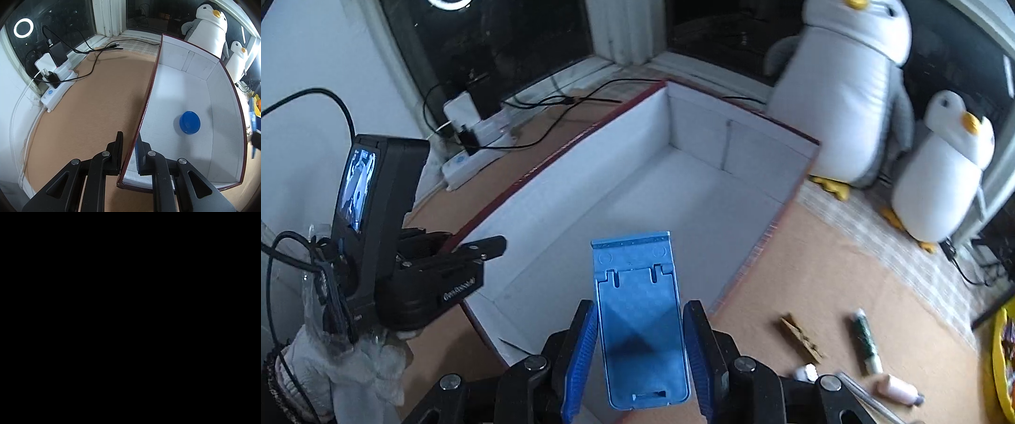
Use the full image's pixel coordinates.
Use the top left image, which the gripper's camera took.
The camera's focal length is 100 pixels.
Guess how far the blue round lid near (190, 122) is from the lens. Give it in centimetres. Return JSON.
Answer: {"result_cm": 17.5}
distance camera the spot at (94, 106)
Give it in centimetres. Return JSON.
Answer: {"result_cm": 20.9}
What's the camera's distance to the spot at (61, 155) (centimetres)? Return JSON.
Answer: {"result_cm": 15.5}
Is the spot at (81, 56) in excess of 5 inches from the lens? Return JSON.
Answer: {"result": true}
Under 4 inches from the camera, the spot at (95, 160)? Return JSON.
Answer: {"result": true}
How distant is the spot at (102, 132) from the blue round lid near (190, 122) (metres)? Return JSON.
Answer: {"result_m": 0.175}
